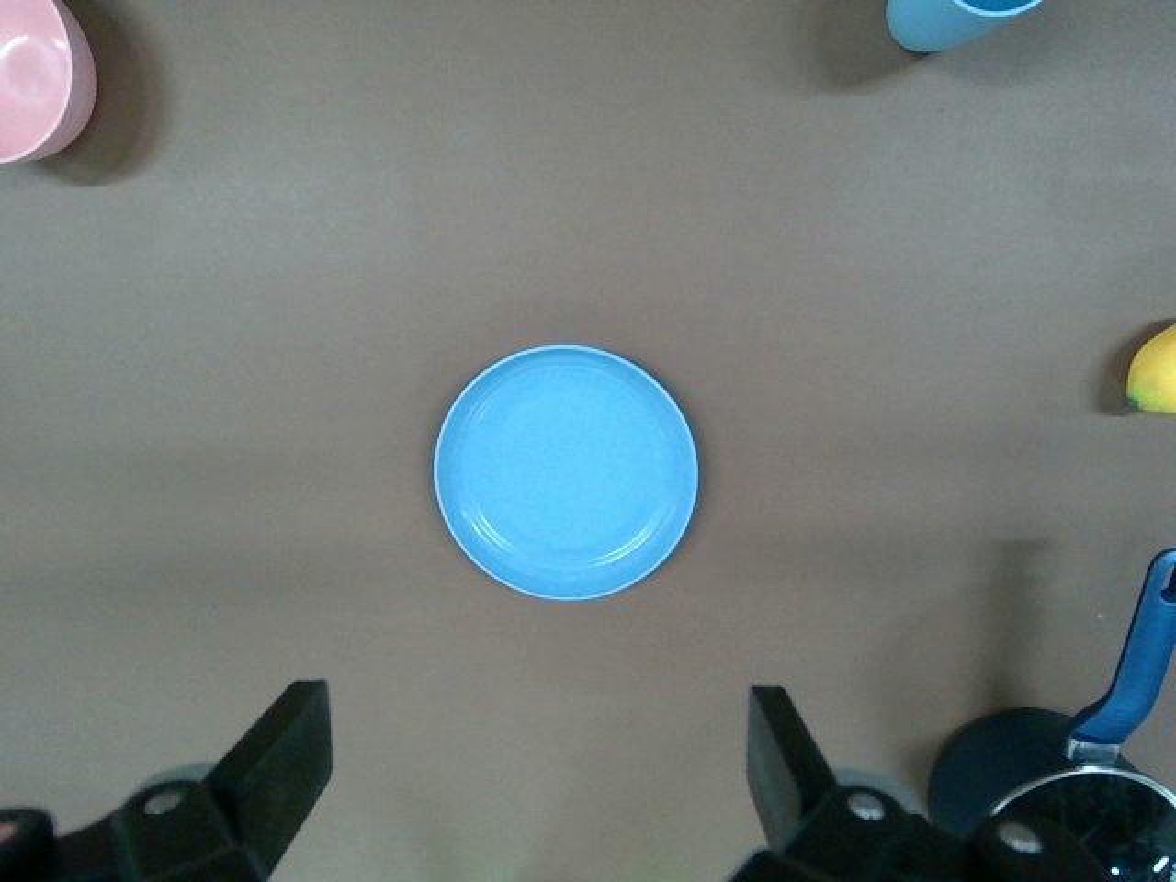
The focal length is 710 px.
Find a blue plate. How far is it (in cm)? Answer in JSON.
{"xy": [568, 473], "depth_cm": 55.6}
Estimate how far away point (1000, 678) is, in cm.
58.7
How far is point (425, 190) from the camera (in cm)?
51.9
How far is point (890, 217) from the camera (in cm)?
51.1
